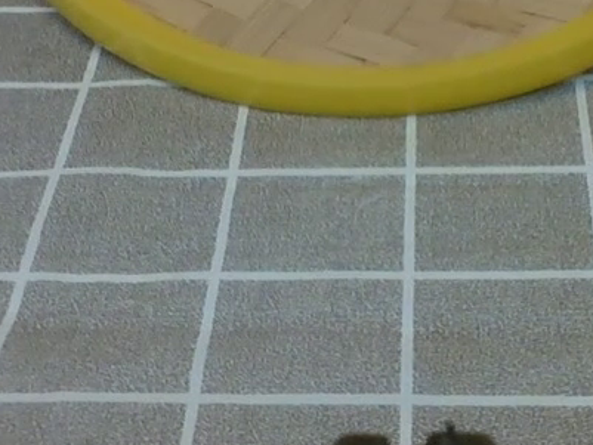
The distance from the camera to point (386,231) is 33 centimetres.
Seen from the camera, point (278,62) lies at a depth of 37 centimetres.
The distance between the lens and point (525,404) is 29 centimetres.
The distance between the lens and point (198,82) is 37 centimetres.
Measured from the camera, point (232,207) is 34 centimetres away.
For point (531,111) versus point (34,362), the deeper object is point (531,111).
